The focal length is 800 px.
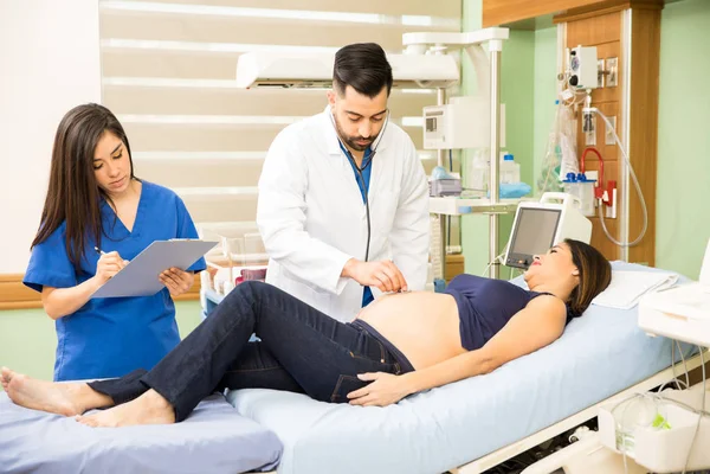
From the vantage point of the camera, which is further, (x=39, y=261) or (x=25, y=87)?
(x=25, y=87)

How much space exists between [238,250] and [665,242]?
5.66 ft

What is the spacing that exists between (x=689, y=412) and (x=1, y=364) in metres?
2.90

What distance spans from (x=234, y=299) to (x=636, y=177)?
76.0 inches

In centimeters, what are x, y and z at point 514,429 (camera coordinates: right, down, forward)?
(38, 46, 191)

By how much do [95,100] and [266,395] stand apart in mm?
2101

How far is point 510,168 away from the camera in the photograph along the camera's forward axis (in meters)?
3.67

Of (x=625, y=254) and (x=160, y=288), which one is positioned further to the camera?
(x=625, y=254)

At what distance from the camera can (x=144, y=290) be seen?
6.86 ft

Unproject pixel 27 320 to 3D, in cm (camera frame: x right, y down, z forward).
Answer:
(-147, 37, 359)

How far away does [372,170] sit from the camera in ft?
7.86

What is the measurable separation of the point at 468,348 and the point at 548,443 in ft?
1.21

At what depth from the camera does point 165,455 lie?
1636mm

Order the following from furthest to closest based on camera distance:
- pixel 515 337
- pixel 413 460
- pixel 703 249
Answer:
pixel 703 249 > pixel 515 337 > pixel 413 460

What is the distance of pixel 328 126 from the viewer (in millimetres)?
2373

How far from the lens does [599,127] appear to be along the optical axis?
11.0 ft

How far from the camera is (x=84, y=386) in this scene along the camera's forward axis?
193 centimetres

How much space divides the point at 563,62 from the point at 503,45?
480 mm

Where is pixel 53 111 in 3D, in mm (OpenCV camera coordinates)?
(-1328, -551, 3533)

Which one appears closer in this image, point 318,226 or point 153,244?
point 153,244

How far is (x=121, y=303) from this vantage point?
2.11 m

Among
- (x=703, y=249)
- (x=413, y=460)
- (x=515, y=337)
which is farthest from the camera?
(x=703, y=249)

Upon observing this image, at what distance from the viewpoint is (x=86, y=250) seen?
6.84ft
